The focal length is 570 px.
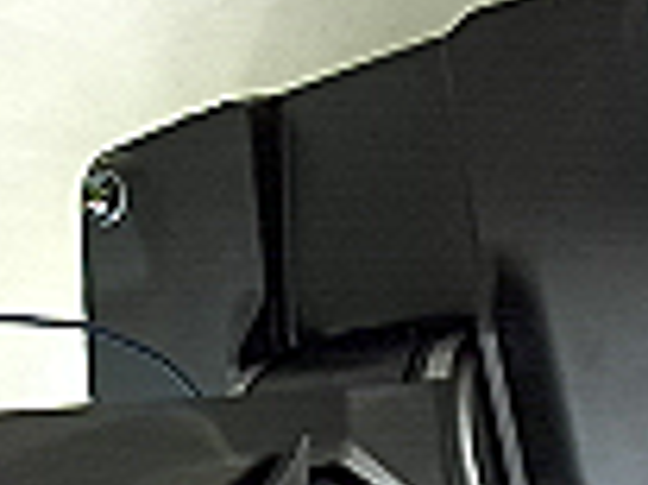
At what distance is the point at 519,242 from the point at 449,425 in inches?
5.26

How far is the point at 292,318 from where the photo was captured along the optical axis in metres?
0.51

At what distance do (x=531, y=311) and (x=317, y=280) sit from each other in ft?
0.65

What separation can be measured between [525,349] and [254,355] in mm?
230

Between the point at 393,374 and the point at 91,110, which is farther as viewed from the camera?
the point at 91,110

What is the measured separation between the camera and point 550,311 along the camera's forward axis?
0.36 meters

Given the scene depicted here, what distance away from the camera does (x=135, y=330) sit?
0.58 m

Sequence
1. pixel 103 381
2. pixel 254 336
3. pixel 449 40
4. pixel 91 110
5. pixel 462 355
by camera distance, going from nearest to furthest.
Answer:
pixel 462 355
pixel 449 40
pixel 254 336
pixel 103 381
pixel 91 110

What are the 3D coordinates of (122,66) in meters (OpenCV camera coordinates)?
(-0.322, -0.288, 0.968)

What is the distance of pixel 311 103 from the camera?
54.6 cm

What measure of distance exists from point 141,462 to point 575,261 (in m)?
0.28

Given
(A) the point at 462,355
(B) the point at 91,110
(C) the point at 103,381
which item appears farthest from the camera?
(B) the point at 91,110

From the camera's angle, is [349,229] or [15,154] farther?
[15,154]

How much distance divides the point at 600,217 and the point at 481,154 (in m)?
0.09

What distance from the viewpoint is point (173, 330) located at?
549 mm

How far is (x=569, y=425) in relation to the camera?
1.158 ft

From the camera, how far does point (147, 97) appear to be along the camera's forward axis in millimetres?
943

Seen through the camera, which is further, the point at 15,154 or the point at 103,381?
the point at 15,154

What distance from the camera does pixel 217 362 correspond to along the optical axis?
0.51 meters

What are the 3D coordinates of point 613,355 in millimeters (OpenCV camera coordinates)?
(186, 73, 346)

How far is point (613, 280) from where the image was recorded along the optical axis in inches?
13.76

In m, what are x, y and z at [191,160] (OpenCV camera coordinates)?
(-0.122, -0.077, 0.555)

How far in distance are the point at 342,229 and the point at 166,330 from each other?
0.19 m
